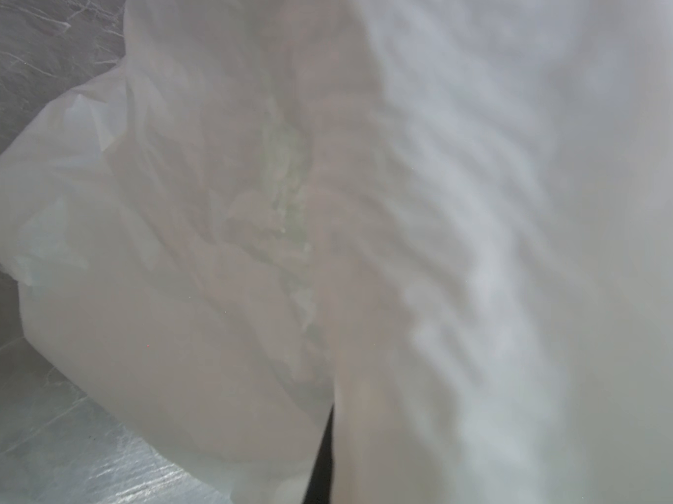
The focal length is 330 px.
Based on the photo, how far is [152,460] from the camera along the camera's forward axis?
21.9cm

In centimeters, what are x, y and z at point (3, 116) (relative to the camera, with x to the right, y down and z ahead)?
(-20.6, -7.9, 21.0)

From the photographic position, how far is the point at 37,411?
0.669 feet

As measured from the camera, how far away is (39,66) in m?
0.22

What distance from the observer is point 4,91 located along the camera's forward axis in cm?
21.2

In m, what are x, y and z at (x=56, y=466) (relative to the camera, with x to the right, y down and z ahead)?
(-0.160, 0.114, 0.205)

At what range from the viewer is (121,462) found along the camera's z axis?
214mm

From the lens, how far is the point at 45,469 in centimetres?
20.3

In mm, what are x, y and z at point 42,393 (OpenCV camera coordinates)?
(-170, 76, 205)

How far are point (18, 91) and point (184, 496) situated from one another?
262mm

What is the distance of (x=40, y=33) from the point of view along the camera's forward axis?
22.1cm

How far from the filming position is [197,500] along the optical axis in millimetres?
225

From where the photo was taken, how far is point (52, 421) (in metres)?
0.21
